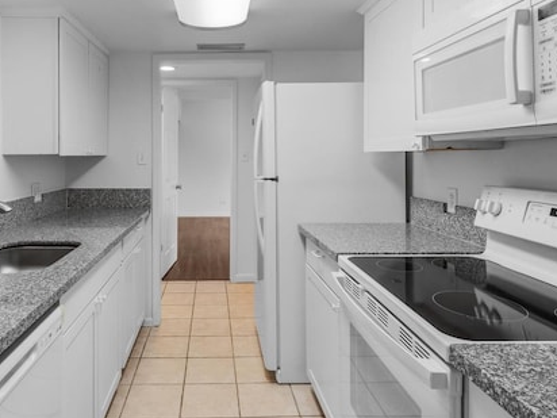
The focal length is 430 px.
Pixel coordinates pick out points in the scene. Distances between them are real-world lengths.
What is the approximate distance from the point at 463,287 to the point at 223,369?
1.70m

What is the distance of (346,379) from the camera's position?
1.73 m

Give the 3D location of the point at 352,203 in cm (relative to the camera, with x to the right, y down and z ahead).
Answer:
(41, -3, 258)

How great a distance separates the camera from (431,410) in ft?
3.46

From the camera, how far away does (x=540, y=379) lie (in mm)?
858

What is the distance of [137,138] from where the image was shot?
331 centimetres

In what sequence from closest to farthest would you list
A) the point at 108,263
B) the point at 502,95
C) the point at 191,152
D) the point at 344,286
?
the point at 502,95
the point at 344,286
the point at 108,263
the point at 191,152

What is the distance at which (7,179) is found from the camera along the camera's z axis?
235 centimetres

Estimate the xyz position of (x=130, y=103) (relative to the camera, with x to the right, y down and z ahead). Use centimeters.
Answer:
(-118, -84, 330)

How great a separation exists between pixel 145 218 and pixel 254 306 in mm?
1147

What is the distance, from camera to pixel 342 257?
5.93ft

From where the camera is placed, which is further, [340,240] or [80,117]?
[80,117]

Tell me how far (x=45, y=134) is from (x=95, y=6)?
2.56ft

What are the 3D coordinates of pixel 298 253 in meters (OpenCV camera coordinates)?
(0.10, 0.25, 2.55)

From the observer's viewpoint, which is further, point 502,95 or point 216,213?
point 216,213

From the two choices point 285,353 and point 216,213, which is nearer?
point 285,353

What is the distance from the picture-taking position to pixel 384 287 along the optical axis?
142 centimetres

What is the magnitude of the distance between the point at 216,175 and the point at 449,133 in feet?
23.6

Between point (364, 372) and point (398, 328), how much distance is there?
0.36 meters

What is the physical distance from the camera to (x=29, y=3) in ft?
7.10

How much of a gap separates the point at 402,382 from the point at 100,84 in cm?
282

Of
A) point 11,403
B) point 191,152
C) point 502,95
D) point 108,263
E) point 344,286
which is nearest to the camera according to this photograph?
point 11,403

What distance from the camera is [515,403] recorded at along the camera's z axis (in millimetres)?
794
